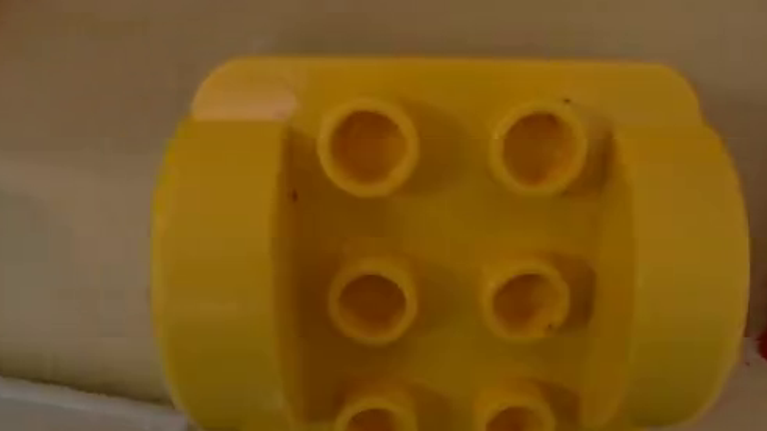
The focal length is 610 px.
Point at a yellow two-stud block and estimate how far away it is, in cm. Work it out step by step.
Location: (444, 275)
Opposite edges: (164, 360), (733, 360)
Size in pixels = 733 - 164 = 569 px
Physical size ≈ 5.5 cm
Depth = focal length · physical size / size in pixels = 610 · 5.5 / 569 = 5.9 cm
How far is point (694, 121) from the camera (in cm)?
6.3
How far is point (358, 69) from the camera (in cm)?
6.1
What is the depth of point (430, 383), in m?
0.068
